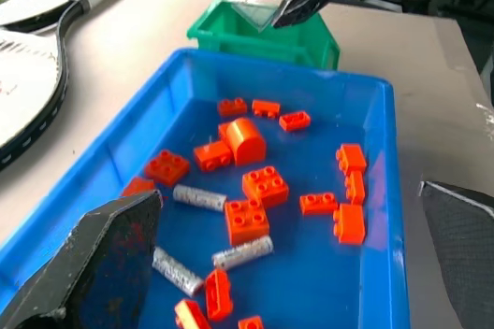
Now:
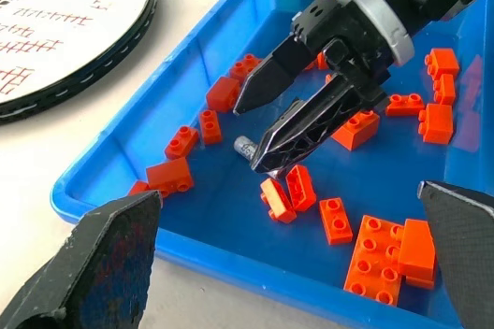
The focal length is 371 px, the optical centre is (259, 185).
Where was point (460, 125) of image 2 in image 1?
[371, 225]
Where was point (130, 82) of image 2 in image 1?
[32, 180]
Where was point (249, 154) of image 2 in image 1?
[164, 270]
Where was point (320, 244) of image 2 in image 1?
out of view
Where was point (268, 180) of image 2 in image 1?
[183, 302]
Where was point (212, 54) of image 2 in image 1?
[124, 154]
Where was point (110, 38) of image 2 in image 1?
[11, 128]
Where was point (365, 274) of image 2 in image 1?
out of view
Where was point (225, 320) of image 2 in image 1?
out of view
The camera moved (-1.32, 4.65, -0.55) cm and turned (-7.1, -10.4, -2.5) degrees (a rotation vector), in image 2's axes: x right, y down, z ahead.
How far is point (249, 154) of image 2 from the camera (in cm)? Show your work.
In image 1: (164, 270)
Lens distortion: small
Without the rotation = (164, 270) rotated by (7.1, 10.4, 2.5) degrees = (232, 218)
Shift in y = 218 - 154 = 64 px
Pixels from centre = 218 - 185 = 33 px
Depth = (focal length × move down - pixels from centre × move ahead) / shift = (371 × 4.65 - 33 × (-0.55)) / 64 = (1725.15 - (-18.15)) / 64 = 1743.3 / 64 = 27.2 cm
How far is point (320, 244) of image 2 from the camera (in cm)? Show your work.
In image 1: out of view, so can't triangulate
Depth by eye ≈ 23.4 cm
